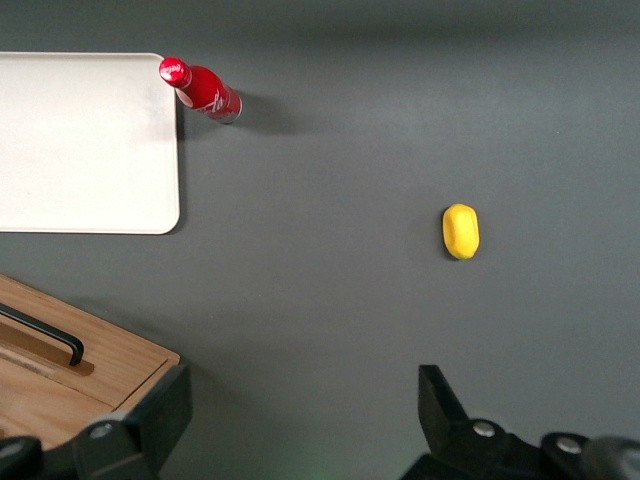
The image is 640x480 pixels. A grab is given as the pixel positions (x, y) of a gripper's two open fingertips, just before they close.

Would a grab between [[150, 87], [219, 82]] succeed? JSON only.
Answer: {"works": true}

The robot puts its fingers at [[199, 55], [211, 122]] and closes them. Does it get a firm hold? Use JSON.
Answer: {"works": false, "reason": "slips"}

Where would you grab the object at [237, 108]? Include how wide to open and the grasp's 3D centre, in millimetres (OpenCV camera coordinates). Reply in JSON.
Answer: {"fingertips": [[185, 45], [193, 113]], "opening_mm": 74, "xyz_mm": [-151, -180, 429]}

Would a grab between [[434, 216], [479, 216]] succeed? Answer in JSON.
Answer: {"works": true}

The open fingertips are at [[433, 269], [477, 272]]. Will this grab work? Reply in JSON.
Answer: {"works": false, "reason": "misses"}

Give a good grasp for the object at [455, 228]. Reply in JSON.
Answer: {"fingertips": [[434, 231], [479, 231]]}

